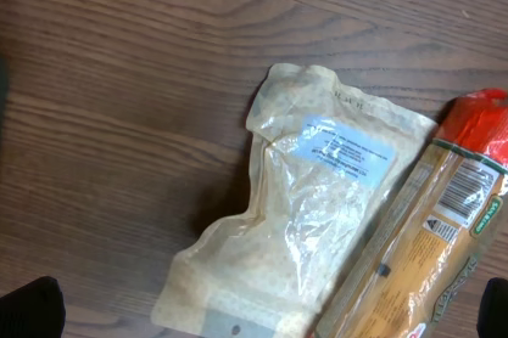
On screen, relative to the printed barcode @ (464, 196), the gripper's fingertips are lower.
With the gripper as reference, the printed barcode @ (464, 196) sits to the right.
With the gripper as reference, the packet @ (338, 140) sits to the right.
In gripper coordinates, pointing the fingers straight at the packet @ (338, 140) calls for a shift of 0.053m to the right and 0.039m down.
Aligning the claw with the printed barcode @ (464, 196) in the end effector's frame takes 0.138m to the right and 0.068m down.
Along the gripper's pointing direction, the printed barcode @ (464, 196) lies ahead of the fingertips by 0.163m.
